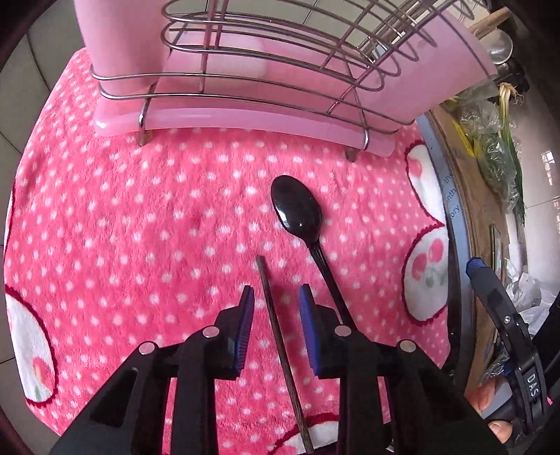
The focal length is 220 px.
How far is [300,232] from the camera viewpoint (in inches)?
6.23

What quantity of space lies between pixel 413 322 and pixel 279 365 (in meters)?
0.16

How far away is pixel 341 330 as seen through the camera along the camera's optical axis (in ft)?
0.27

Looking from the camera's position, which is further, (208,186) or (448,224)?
(448,224)

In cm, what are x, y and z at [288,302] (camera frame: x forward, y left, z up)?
(15.5, -0.8, -4.9)

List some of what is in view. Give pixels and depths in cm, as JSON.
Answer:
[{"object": "black spoon", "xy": [303, 217], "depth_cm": 15.9}, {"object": "single chopstick", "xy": [277, 326], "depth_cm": 14.5}, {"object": "pink rack", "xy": [245, 119], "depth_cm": 13.3}]

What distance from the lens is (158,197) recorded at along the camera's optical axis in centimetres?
13.5

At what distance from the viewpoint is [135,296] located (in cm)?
12.0

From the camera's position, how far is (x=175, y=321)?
127 mm

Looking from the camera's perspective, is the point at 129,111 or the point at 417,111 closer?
the point at 129,111

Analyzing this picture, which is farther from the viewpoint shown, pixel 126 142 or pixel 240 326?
pixel 126 142

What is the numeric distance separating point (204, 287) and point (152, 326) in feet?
0.16

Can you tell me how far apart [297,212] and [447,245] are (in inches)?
8.70

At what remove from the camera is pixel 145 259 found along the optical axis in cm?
12.5

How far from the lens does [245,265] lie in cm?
14.9

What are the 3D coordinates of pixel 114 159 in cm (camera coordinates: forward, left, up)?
(12.7, 13.0, 6.2)

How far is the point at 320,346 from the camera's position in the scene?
0.244 feet

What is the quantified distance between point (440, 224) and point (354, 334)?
23.6 centimetres
